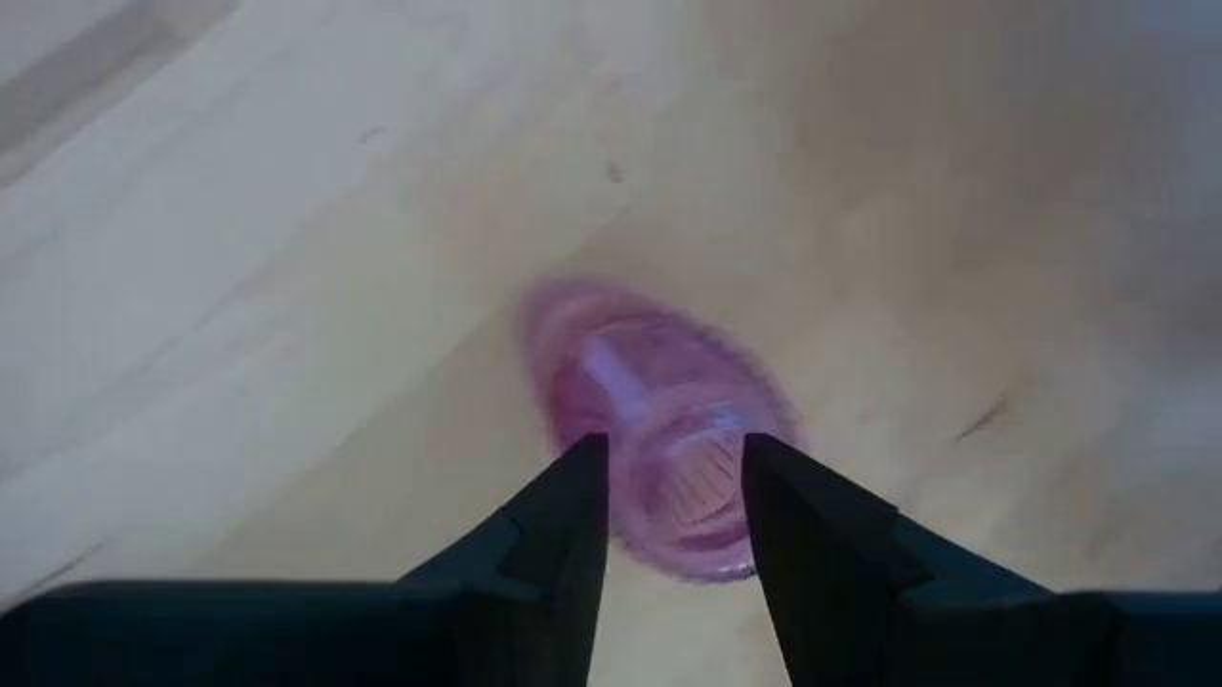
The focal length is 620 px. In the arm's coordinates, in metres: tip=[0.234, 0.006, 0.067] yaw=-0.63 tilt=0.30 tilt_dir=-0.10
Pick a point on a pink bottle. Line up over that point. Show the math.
Pink bottle: pixel (642, 346)
Going straight down, the gripper lands at: (592, 375)
Error right in the image ≈ 0.015 m
Error up in the image ≈ 0.007 m
Image right, in the arm's axes = (cos(yaw), sin(yaw)) = (cos(-0.63), sin(-0.63)) = (0.808, -0.589)
Image up, in the arm's axes = (-sin(yaw), cos(yaw)) = (0.589, 0.808)
Move = error right × image right + error up × image up = 0.015 × (0.808, -0.589) + 0.007 × (0.589, 0.808) = (0.016, -0.003) m
Target = tip + move = (0.234, 0.006) + (0.016, -0.003) = (0.250, 0.003) m
Distance to move = √(0.016² + (-0.003)²) = 0.016 m
Lined up before moving (within 0.02 m)? 0.016 < 0.02, so yes
